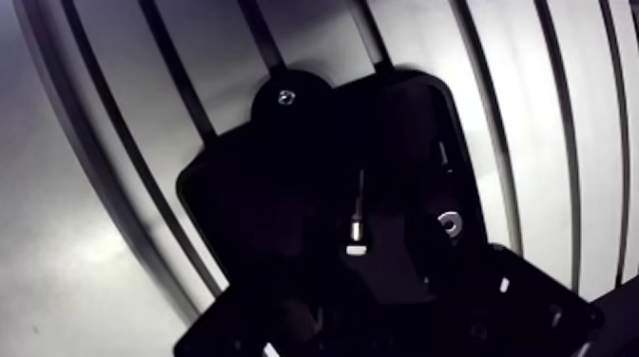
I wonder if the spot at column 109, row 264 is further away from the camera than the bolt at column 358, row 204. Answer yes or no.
yes
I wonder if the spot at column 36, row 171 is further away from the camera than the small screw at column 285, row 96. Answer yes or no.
yes
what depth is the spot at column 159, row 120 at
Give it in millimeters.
193 millimeters
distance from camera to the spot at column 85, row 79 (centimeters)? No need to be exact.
19 centimeters
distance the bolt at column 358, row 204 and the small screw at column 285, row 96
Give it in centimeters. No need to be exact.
7 centimeters
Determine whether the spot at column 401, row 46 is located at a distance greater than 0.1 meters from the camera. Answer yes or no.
yes
